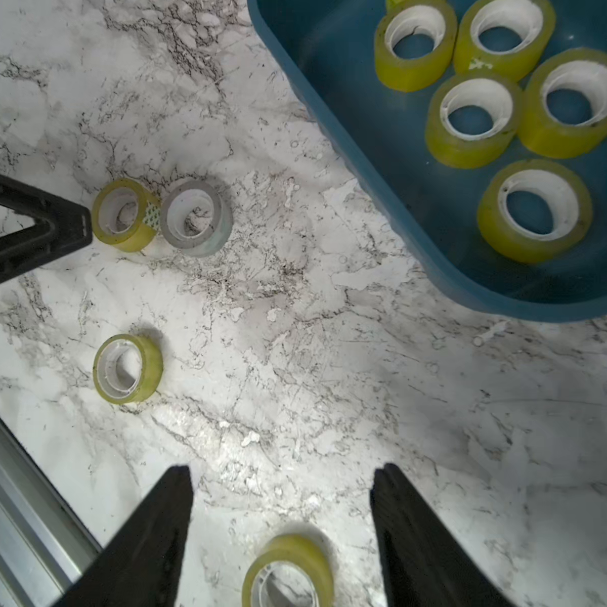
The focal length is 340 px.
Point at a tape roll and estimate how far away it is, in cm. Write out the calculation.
Pixel: (585, 70)
Opposite edges: (537, 67), (606, 136)
Apparent size = sqrt((606 - 537)^2 + (136 - 67)^2) = 98 px
True size ≈ 4.9 cm
Distance = focal length * true size / apparent size = 340 * 4.9 / 98 = 17.0 cm
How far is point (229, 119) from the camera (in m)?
0.262
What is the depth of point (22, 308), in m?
0.281
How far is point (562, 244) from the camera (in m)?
0.167
